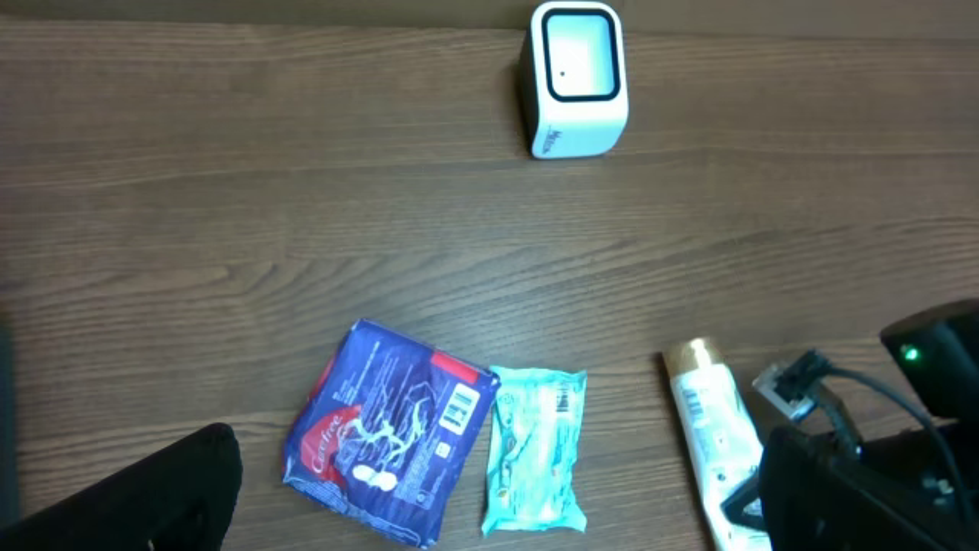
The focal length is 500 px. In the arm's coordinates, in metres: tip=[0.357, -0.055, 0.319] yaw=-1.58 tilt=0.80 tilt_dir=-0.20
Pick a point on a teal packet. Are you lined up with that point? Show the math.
Teal packet: pixel (539, 407)
Spot straight below the gripper: (416, 447)
Gap right in the image ≈ 0.099 m
Gap up in the image ≈ 0.031 m
Image right, in the arm's axes = (cos(yaw), sin(yaw)) = (cos(-1.58), sin(-1.58)) = (-0.009, -1.000)
Image up, in the arm's axes = (-sin(yaw), cos(yaw)) = (1.000, -0.009)
Move = gap right × image right + gap up × image up = 0.099 × (-0.009, -1.000) + 0.031 × (1.000, -0.009) = (0.030, -0.099) m
Goal = tip + move = (0.357, -0.055) + (0.030, -0.099) = (0.387, -0.154) m
Length of the move = √(0.030² + (-0.099)²) = 0.103 m
Lined up (within 0.02 m)? 0.103 ≥ 0.02, so no
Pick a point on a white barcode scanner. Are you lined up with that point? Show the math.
White barcode scanner: pixel (572, 55)
Spot straight below the gripper: (416, 447)
Gap right in the image ≈ 0.121 m
Gap up in the image ≈ 0.336 m
Image right, in the arm's axes = (cos(yaw), sin(yaw)) = (cos(-1.58), sin(-1.58)) = (-0.009, -1.000)
Image up, in the arm's axes = (-sin(yaw), cos(yaw)) = (1.000, -0.009)
Move = gap right × image right + gap up × image up = 0.121 × (-0.009, -1.000) + 0.336 × (1.000, -0.009) = (0.335, -0.124) m
Goal = tip + move = (0.357, -0.055) + (0.335, -0.124) = (0.692, -0.179) m
Length of the move = √(0.335² + (-0.124)²) = 0.357 m
Lined up (within 0.02 m)? 0.357 ≥ 0.02, so no
